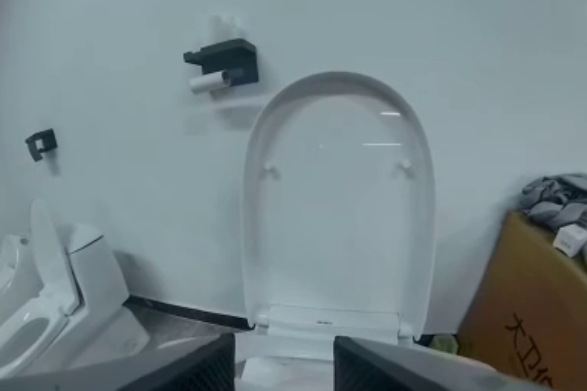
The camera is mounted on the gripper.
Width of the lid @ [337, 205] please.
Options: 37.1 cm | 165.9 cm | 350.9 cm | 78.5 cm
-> 37.1 cm
